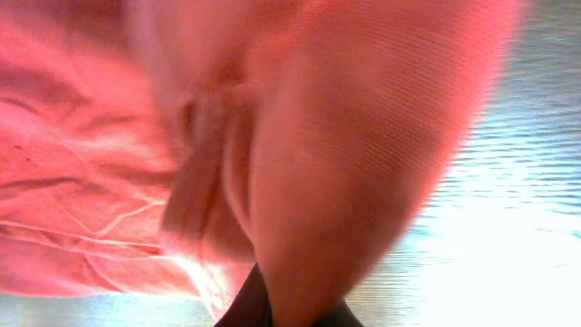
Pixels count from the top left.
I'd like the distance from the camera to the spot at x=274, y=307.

Maybe 6.4 centimeters.

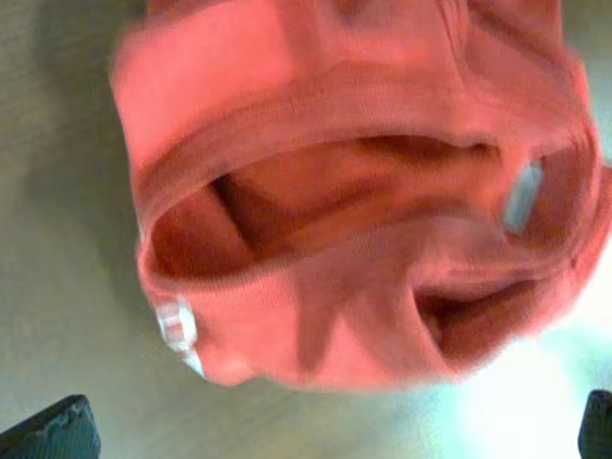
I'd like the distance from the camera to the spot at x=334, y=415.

Maybe 29.9 centimeters.

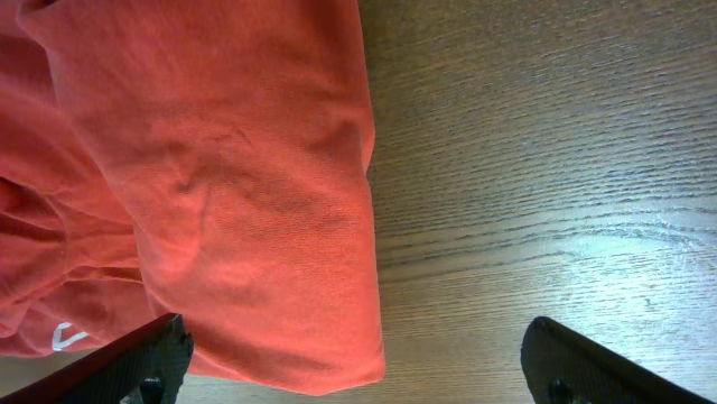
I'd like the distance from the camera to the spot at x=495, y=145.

Maybe 16.3 centimeters.

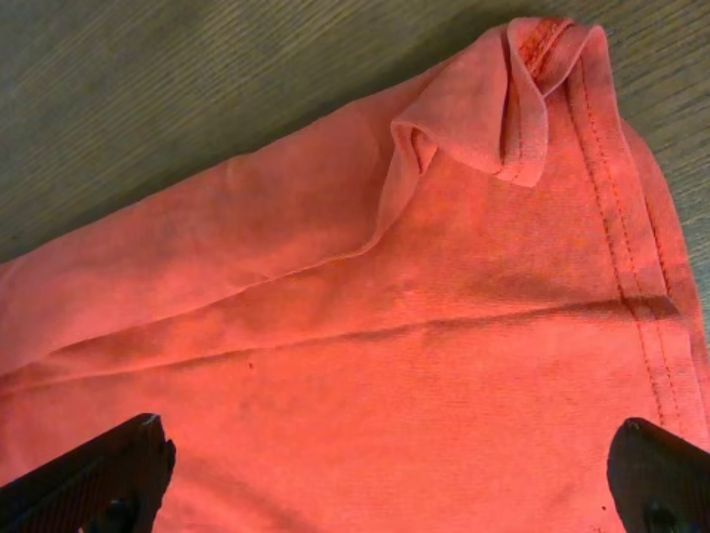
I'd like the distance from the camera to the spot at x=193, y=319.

Maybe 21.8 centimeters.

